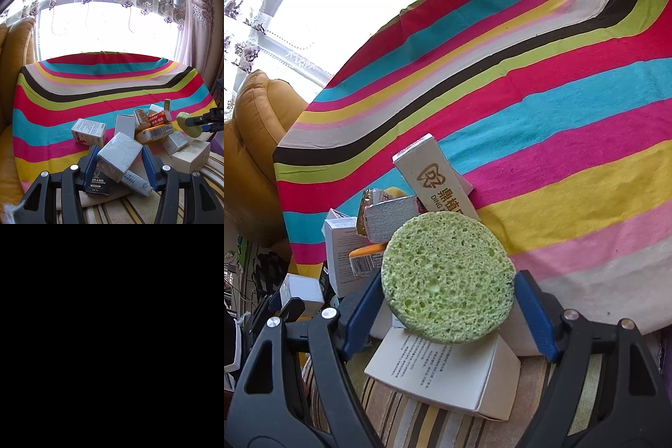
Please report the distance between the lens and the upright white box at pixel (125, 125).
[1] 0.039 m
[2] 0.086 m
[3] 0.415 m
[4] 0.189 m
4

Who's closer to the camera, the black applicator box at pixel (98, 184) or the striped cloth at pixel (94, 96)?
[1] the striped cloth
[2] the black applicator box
2

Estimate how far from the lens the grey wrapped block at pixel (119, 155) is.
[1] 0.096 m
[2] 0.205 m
1

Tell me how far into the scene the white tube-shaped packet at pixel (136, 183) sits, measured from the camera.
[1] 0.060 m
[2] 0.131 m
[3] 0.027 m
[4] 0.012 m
2

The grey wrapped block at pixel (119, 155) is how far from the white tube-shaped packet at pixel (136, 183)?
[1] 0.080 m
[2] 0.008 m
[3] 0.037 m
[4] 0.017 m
1

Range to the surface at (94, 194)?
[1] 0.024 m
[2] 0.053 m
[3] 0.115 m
3

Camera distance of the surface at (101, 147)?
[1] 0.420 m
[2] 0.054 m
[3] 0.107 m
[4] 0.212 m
4

